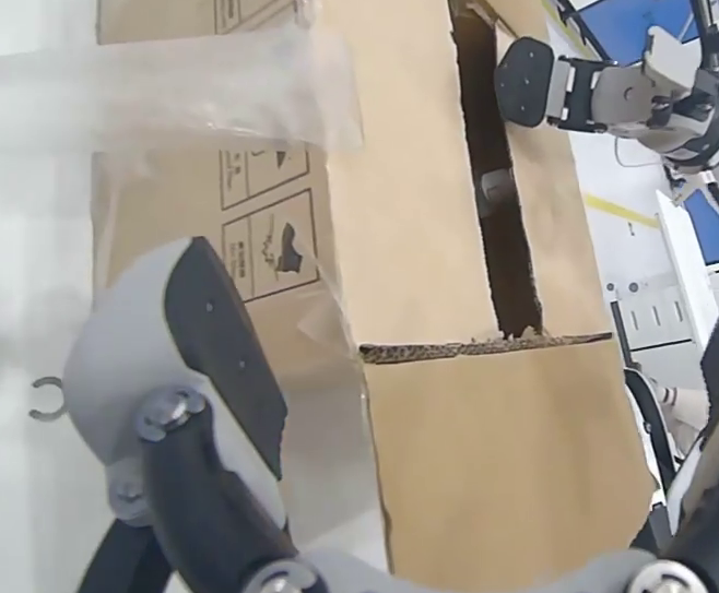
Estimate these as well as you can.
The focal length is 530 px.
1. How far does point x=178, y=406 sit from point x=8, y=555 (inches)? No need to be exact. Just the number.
8
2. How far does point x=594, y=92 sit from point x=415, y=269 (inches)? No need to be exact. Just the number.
8
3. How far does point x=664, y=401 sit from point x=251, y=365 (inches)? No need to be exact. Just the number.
104
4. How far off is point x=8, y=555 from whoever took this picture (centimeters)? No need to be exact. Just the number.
24
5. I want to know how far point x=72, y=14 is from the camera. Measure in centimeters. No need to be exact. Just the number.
30
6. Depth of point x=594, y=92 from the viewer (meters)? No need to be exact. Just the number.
0.31
